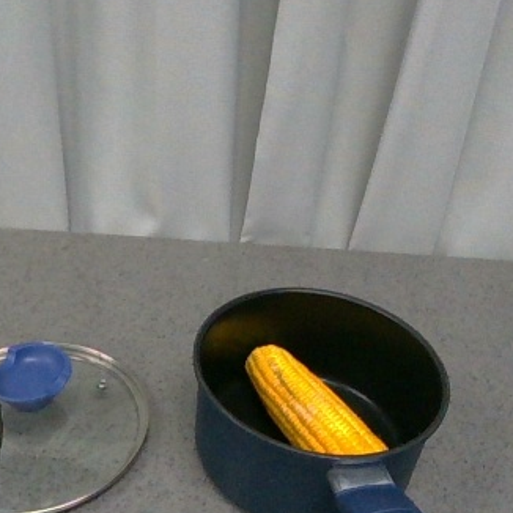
the dark navy round saucepan along-axis offset from the fingertips (metres): 0.245
end effector tip to the blue knob distance (metres): 0.376
the dark navy round saucepan lateral position vs fingertips (metres): right by 0.073
